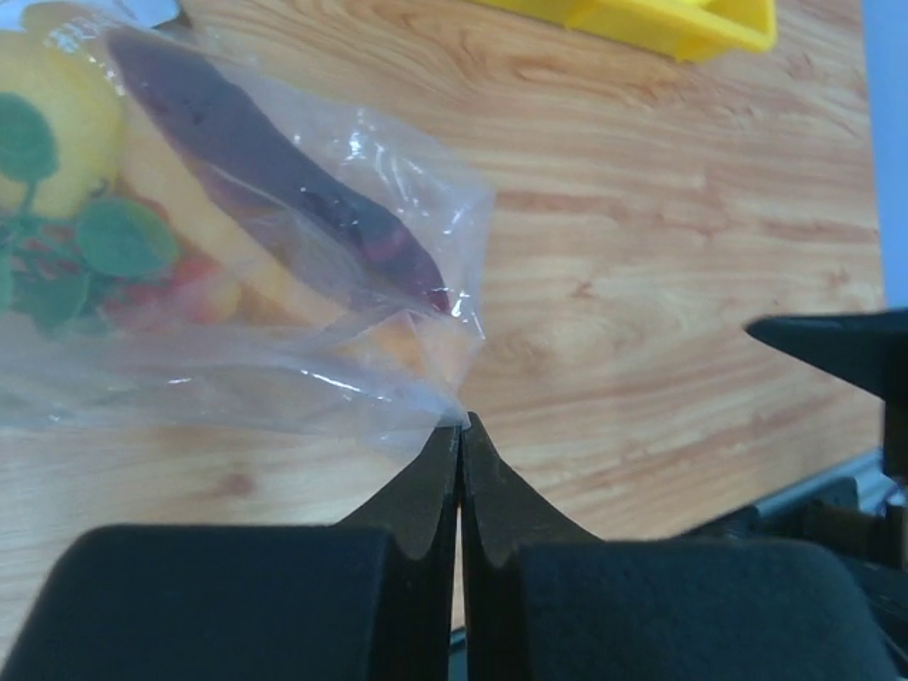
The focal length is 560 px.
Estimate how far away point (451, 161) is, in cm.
34.9
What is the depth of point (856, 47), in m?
0.655
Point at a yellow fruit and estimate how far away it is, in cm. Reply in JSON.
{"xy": [64, 85], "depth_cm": 23.3}
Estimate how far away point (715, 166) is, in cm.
49.6
